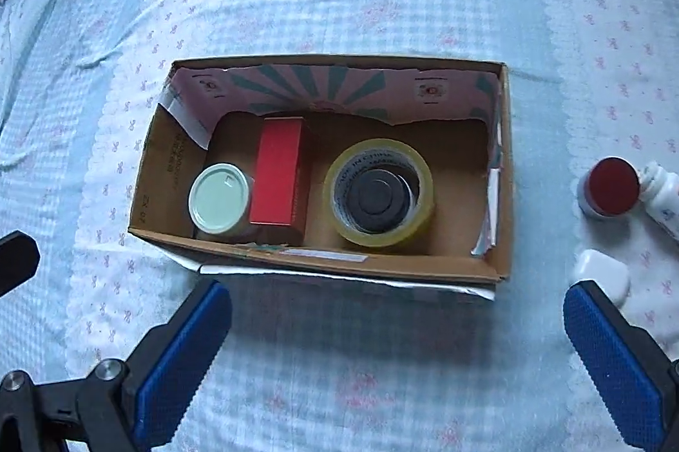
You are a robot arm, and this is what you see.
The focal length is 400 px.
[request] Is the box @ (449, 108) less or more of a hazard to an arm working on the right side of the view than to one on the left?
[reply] more
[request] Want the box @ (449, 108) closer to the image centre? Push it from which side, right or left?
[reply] right
